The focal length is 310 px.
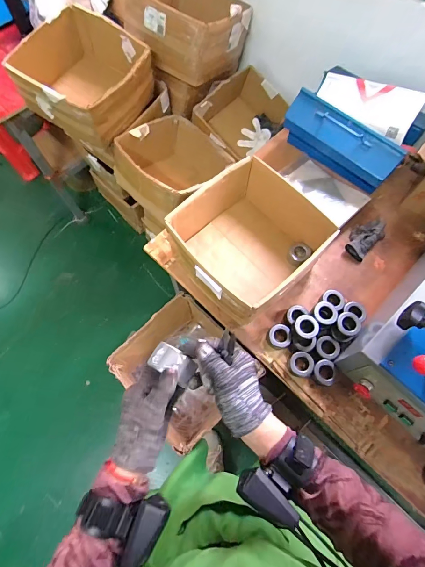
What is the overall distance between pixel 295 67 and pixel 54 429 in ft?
5.667

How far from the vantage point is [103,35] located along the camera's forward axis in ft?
3.356

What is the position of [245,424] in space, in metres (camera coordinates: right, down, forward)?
(0.038, 0.166, 0.360)

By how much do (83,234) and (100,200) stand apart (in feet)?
0.715

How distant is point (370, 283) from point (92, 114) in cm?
93.3

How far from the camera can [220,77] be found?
1.140 m

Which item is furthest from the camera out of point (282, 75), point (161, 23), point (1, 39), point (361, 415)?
point (1, 39)

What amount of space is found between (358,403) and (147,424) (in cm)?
61.4

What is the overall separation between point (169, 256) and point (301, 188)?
471 mm

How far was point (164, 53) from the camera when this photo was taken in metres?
0.998

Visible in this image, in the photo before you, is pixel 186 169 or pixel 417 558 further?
pixel 186 169

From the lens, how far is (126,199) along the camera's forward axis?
1291 millimetres

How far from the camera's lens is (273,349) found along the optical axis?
810 millimetres

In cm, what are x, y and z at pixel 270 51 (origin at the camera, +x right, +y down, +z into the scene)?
(20.1, -81.3, 106.8)

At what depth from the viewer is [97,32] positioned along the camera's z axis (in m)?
1.011

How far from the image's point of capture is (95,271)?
1.550m

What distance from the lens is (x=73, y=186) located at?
1.837 metres

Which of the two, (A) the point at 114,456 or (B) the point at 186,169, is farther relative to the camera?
(B) the point at 186,169

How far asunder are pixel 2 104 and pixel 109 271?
0.784 m

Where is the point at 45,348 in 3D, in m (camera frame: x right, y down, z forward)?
(-0.786, 0.306, 1.429)

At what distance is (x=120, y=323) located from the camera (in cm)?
148.6

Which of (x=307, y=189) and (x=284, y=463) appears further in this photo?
(x=307, y=189)

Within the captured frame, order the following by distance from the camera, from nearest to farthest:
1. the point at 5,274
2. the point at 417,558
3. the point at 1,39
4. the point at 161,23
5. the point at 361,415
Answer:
1. the point at 417,558
2. the point at 361,415
3. the point at 161,23
4. the point at 1,39
5. the point at 5,274
